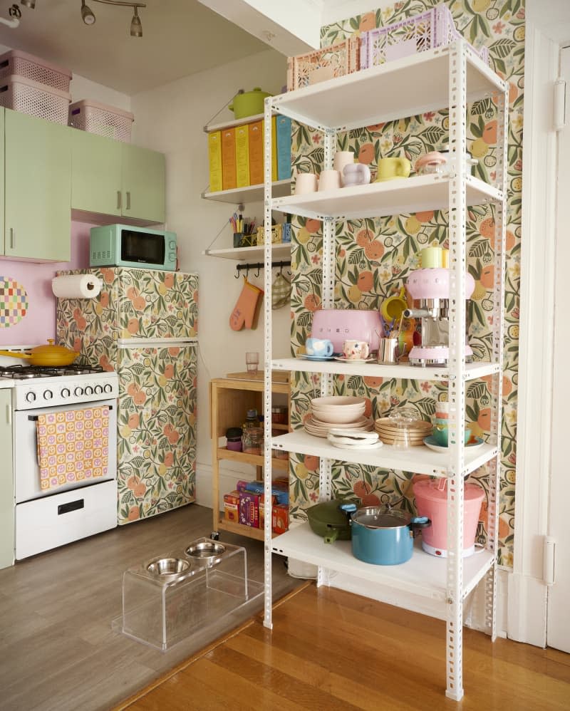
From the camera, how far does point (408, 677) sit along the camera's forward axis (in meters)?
1.93

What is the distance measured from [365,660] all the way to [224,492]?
5.84 feet

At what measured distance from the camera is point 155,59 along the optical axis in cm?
354

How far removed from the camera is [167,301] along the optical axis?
140 inches

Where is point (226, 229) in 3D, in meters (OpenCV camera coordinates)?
(-0.35, -0.77, 3.61)

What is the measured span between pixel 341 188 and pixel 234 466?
2.10 meters

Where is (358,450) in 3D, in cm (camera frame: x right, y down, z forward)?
(24, 32, 198)

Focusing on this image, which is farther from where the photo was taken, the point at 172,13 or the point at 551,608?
the point at 172,13

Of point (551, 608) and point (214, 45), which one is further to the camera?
point (214, 45)

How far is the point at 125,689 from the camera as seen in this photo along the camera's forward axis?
73.8 inches

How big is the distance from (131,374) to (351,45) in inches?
81.3

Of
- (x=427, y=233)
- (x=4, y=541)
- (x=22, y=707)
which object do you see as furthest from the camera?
(x=4, y=541)

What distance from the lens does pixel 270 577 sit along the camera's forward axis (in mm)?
2227

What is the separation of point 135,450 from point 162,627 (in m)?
1.39

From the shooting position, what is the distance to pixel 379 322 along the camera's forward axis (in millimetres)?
2244

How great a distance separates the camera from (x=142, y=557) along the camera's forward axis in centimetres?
291

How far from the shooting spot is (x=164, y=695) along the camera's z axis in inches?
72.3

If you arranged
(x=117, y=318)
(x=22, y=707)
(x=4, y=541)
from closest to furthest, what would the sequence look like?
(x=22, y=707)
(x=4, y=541)
(x=117, y=318)

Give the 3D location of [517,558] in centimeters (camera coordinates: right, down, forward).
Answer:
(84, 73, 214)

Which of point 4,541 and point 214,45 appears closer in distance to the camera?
point 4,541

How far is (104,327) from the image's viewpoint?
3332 mm

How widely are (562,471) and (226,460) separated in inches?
83.1

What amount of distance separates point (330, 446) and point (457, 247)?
0.80 m
